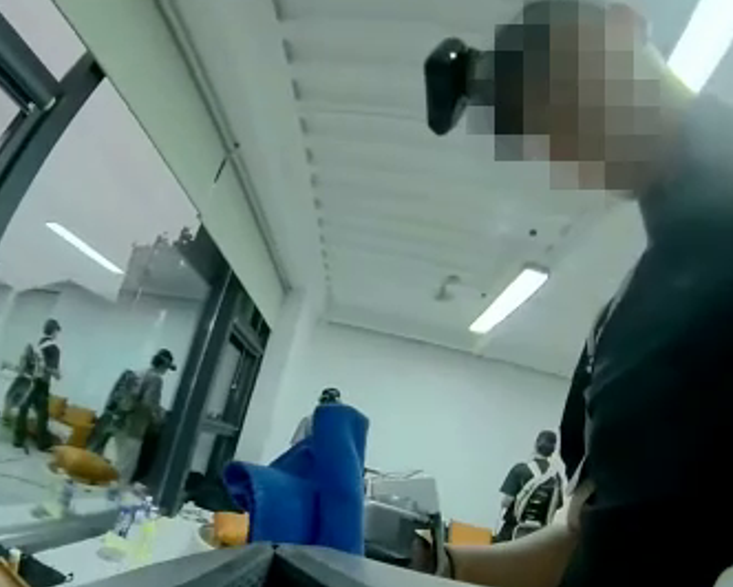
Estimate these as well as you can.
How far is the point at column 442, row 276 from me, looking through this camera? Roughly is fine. The depth is 3.20 metres.
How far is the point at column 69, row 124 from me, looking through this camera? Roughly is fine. The depth is 0.78 metres.
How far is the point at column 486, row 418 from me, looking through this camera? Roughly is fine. The depth is 3.71 metres.
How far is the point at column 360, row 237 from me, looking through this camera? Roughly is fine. The depth is 2.95 metres.
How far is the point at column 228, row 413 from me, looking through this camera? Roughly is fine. The depth is 2.49 metres.
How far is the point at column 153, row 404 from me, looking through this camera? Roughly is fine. The depth is 1.65 metres.
